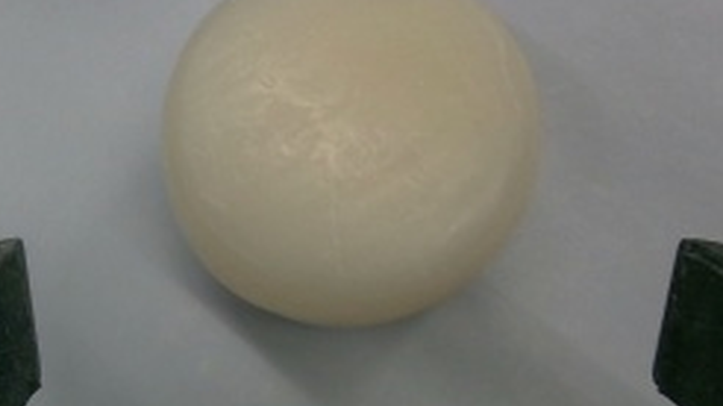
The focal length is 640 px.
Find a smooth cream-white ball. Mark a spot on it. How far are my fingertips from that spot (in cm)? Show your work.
Where the fingertips would meet: pixel (343, 263), depth ~ 11.2 cm
Smooth cream-white ball: pixel (351, 122), depth ~ 10.2 cm
Forward = object depth - fingertip depth = 10.2 - 11.2 = -1.0 cm
Right of the fingertips ~ 0.0 cm
Down from the fingertips ~ -2.3 cm
Total distance = sqrt(forward**2 + right**2 + down**2) = sqrt((-1.0)**2 + 0.0**2 + (-2.3)**2) = 2.5 cm
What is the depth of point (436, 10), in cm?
10.8
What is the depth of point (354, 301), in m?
0.10
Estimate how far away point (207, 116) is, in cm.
10.6
